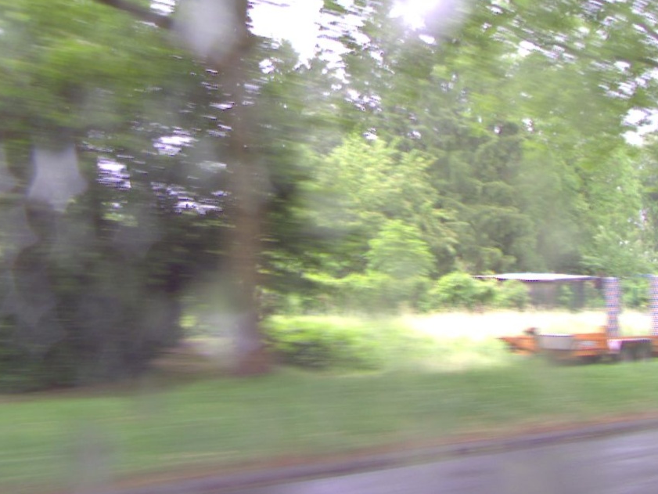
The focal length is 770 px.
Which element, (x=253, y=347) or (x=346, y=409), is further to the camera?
(x=253, y=347)

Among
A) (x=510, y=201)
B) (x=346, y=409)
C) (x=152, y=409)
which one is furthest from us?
(x=510, y=201)

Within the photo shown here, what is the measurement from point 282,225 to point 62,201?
5.72 m

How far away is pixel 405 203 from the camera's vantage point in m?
47.5

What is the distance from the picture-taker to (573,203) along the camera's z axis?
5987 cm

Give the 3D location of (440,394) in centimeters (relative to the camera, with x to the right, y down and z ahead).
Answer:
(114, 148, 828)

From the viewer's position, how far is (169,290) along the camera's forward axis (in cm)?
1931

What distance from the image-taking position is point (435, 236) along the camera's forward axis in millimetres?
48388

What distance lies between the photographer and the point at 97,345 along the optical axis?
17685 mm

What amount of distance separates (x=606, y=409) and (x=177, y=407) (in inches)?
189

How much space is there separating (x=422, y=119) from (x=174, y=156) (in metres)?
34.2

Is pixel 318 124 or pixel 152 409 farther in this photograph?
pixel 318 124

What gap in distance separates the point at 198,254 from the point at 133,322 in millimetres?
2776

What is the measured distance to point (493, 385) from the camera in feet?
29.7

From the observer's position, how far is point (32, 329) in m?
16.9

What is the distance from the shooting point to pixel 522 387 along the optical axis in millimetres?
9067

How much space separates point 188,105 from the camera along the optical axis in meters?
15.5

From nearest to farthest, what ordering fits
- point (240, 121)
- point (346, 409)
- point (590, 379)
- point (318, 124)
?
1. point (346, 409)
2. point (590, 379)
3. point (240, 121)
4. point (318, 124)

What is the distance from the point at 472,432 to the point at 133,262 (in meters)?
10.7

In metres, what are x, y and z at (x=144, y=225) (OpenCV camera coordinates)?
(-4.15, -0.47, 16.90)

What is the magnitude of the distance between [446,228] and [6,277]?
115ft

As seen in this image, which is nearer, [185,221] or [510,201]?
[185,221]

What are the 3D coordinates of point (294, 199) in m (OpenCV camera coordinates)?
(-0.90, -1.14, 19.33)
